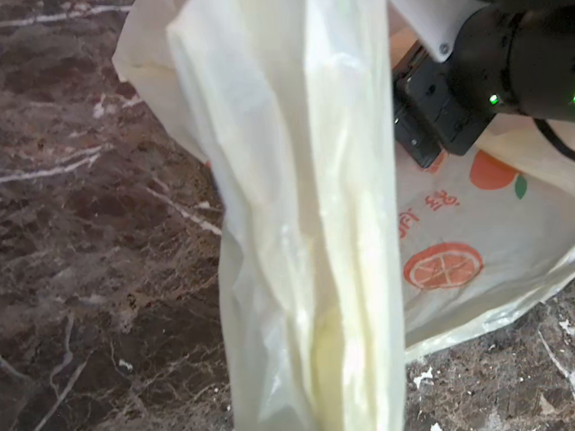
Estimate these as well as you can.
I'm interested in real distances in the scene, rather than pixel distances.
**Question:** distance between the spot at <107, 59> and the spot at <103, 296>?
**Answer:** 9 in

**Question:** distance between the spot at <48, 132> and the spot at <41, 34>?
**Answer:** 5 in

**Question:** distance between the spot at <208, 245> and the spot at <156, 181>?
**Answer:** 3 in

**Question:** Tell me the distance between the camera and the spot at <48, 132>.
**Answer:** 15 in

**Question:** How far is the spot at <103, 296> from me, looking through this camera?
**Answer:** 12 in

